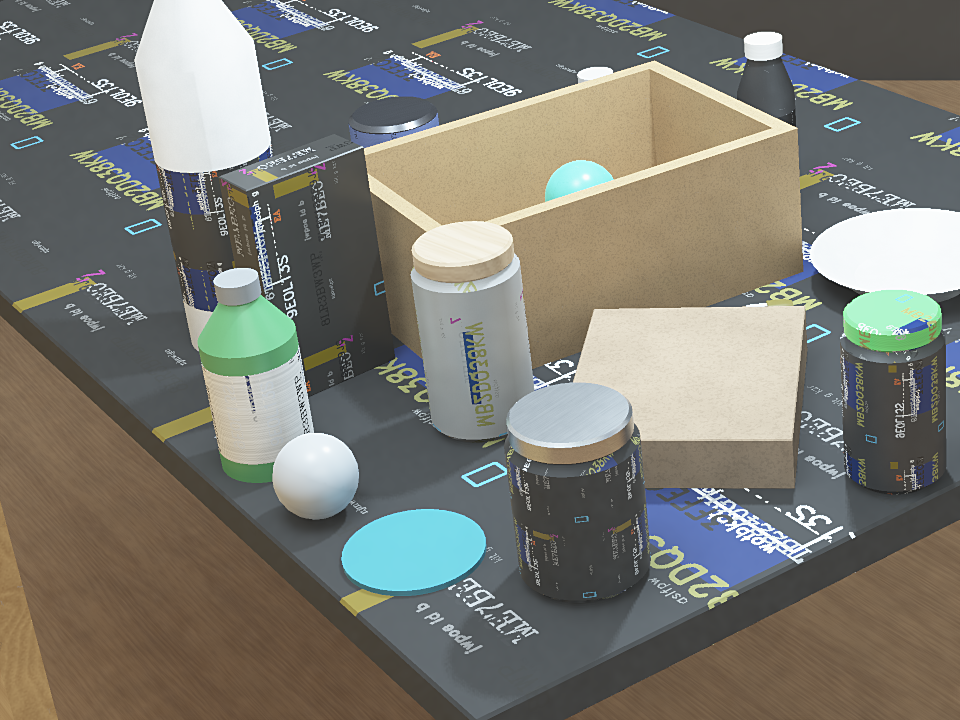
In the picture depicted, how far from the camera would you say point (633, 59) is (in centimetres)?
203.8

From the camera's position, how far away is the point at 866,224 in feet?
5.25

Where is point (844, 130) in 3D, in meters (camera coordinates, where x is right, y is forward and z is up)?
(0.325, 1.819, 0.205)

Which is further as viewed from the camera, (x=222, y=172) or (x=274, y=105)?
(x=274, y=105)

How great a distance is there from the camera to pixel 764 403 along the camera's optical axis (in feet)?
4.39

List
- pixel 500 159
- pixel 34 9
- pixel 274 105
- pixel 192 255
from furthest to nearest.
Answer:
pixel 34 9 > pixel 274 105 > pixel 500 159 > pixel 192 255

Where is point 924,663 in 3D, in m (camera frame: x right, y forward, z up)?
(0.490, 2.245, -0.334)

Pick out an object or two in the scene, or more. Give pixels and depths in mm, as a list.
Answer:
- jar (471, 328): 1360 mm
- bottle (252, 377): 1356 mm

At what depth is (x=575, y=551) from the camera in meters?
1.20

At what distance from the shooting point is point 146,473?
2803mm

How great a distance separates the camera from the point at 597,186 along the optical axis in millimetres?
1474

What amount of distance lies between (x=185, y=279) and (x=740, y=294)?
424 mm

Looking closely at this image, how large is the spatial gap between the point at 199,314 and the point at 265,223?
0.16 metres

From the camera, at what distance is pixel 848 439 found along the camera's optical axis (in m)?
1.29

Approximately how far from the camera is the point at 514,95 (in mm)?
1988

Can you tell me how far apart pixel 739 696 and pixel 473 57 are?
75.1cm

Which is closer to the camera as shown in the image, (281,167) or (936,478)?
(936,478)

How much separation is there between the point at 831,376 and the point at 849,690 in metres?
0.87
